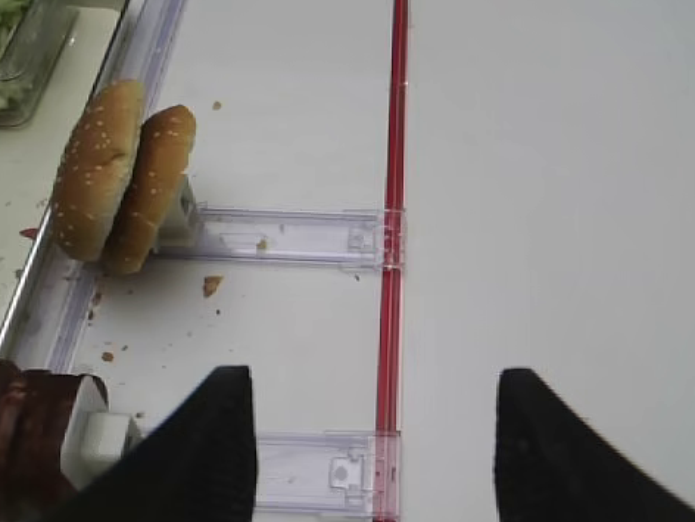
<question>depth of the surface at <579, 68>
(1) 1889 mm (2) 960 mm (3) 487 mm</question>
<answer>3</answer>
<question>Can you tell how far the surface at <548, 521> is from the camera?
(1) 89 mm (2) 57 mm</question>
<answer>1</answer>
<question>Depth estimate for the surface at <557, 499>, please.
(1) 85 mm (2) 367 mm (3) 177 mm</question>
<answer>1</answer>
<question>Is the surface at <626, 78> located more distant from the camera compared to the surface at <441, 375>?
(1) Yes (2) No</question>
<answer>1</answer>
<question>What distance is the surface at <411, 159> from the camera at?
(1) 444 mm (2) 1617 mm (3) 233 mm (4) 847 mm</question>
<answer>1</answer>
